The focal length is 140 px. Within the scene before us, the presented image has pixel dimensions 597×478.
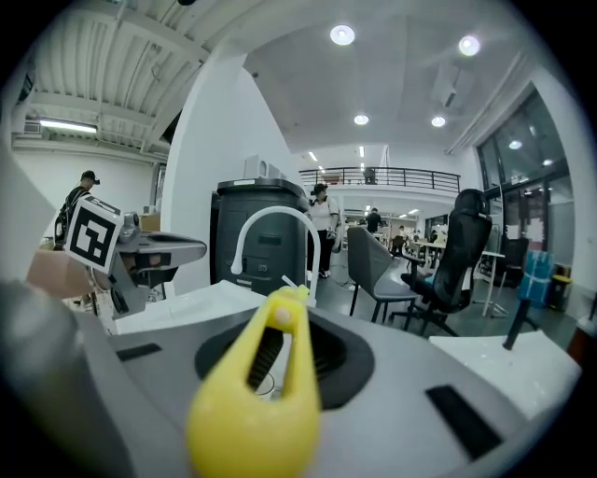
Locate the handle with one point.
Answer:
(265,393)

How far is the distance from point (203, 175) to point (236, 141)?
5.126 ft

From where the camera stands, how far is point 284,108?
13.223ft

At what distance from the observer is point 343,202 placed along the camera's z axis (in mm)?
5986

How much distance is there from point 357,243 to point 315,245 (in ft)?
2.16

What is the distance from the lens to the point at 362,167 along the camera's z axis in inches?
210.38

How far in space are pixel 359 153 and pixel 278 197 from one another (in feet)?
21.27

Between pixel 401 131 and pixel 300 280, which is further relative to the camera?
pixel 401 131

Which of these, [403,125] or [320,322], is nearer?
[320,322]

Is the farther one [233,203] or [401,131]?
[401,131]

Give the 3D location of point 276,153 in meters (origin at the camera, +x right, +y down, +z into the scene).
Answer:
(-0.317, -1.851, 2.796)

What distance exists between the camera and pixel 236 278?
80.9cm

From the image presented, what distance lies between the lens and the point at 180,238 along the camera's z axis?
0.683ft

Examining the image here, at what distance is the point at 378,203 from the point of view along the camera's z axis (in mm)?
5365

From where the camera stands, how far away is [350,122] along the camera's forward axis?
4.22 m

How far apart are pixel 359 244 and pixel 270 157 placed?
2575mm

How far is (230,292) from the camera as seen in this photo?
0.56 m

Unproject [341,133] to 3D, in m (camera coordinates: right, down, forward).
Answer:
(2.054, -4.267, 4.747)
